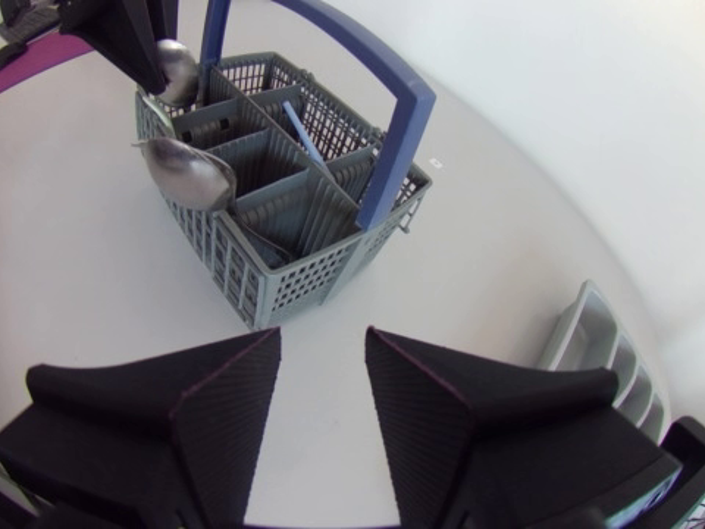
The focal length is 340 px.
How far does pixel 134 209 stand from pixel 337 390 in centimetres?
25.8

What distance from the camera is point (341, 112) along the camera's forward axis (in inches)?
10.54

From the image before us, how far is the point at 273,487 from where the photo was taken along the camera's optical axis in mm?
204

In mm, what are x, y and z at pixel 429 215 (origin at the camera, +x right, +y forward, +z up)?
(95, 400, 60)

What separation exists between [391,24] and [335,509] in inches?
34.64

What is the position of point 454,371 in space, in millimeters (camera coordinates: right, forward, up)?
(21, 65, -22)

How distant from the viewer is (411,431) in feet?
0.237

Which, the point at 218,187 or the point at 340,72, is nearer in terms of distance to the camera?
the point at 218,187

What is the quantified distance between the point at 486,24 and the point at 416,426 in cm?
72.2

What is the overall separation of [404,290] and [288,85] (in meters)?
0.228

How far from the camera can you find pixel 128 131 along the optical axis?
32.4 centimetres

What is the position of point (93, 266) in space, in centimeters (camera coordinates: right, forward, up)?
(-23.3, 23.6, -0.5)

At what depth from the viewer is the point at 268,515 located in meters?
0.191

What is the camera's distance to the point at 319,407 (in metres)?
0.248

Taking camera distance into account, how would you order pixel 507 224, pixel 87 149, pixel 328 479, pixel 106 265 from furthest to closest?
pixel 507 224, pixel 87 149, pixel 106 265, pixel 328 479

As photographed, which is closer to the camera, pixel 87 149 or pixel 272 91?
pixel 272 91

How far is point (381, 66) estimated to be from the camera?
0.428 feet

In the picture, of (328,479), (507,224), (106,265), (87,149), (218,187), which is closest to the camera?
(218,187)

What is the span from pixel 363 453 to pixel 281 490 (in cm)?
7.2

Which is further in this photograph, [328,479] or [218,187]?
[328,479]

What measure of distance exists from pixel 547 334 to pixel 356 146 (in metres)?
0.322

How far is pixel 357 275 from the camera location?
32.2 centimetres

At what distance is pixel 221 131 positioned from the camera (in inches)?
9.91
